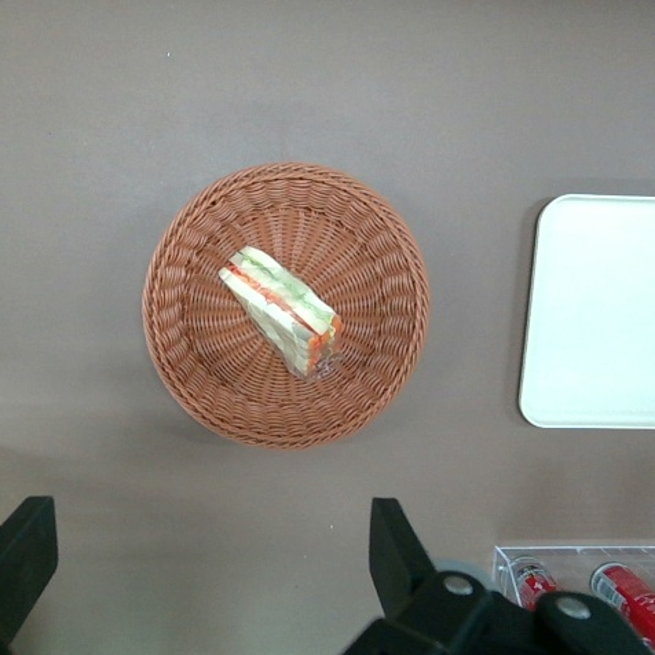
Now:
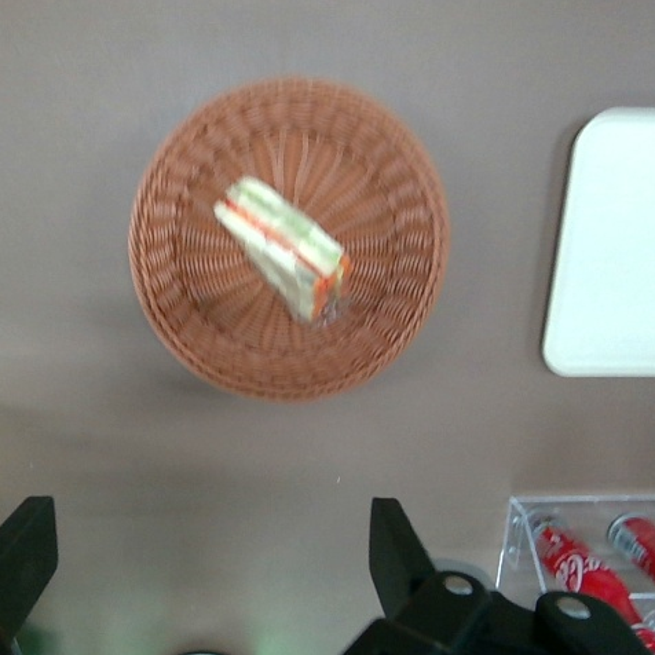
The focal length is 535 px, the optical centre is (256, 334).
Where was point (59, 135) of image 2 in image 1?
[83, 206]
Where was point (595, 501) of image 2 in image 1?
[576, 550]
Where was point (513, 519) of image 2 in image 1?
[499, 567]
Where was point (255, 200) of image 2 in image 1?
[256, 266]
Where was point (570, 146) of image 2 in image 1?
[535, 224]
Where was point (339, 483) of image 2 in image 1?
[332, 530]
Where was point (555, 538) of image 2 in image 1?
[538, 586]
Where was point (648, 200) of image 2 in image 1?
[606, 270]
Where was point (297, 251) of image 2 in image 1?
[294, 311]
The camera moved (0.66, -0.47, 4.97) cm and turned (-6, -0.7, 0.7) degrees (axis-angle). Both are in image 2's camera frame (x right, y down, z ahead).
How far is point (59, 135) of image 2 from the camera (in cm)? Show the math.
Match in image 1: (83, 206)
Lens distortion: small
Corrected for the turn = (83, 206) rotated by (6, 0.7, -0.7) degrees = (83, 148)
Parallax in x = 83 − 59 = 24 px
Pixels from centre = 83 − 256 = -173 px
Depth = (focal length × move right − pixels from centre × move ahead) / parallax = (535 × 0.66 − (-173) × 4.97) / 24 = (353.1 − (-859.81)) / 24 = 1212.91 / 24 = 50.5 cm
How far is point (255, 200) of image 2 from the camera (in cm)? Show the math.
Match in image 1: (256, 266)
Lens distortion: small
Corrected for the turn = (256, 266) rotated by (6, 0.7, -0.7) degrees = (261, 208)
Parallax in y = 208 − 200 = 8 px, too small to triangulate
Estimated depth ≈ 48.5 cm
